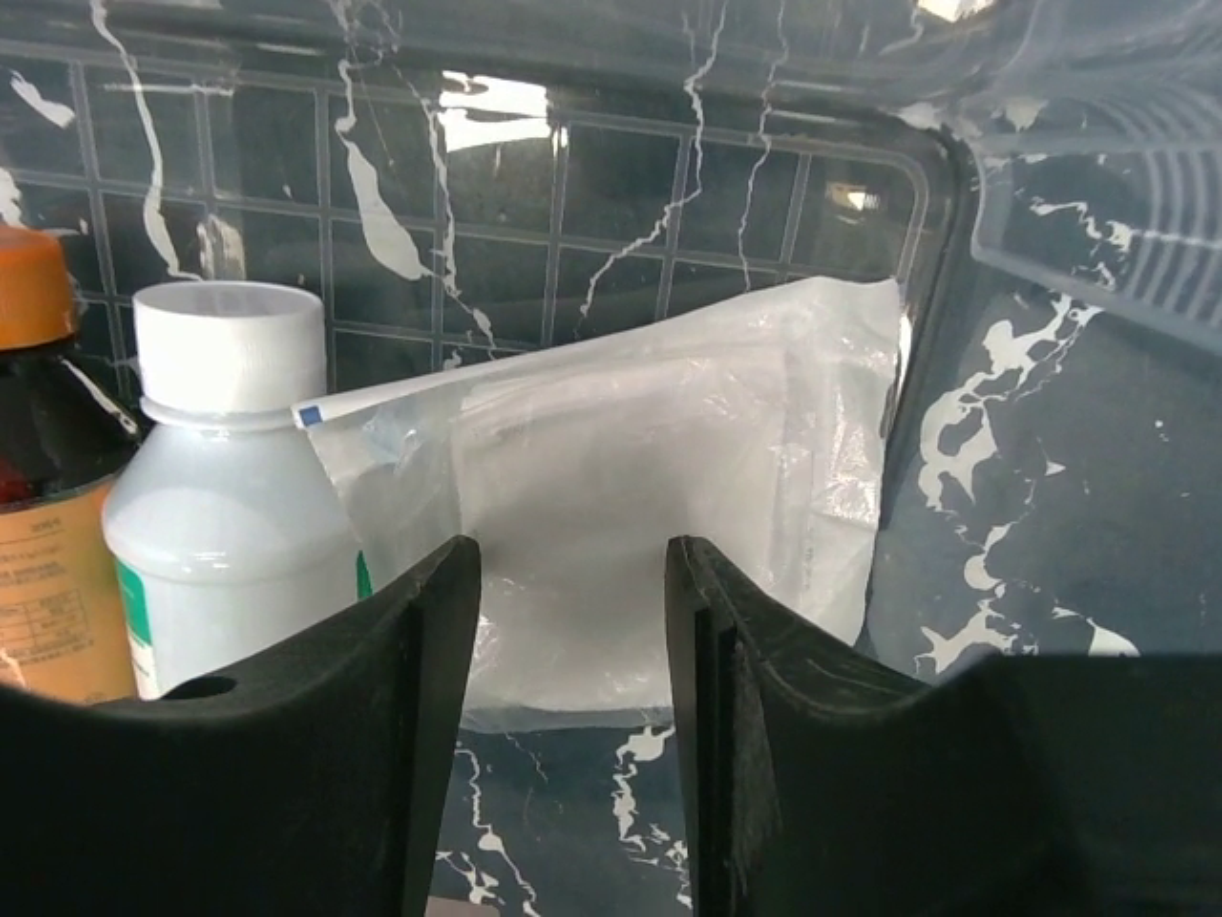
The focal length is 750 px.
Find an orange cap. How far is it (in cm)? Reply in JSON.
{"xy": [35, 287], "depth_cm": 12.2}
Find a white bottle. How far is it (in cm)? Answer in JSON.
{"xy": [231, 543], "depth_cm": 12.3}
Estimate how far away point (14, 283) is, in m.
0.119
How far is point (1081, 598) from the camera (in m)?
0.173
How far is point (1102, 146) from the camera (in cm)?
13.4
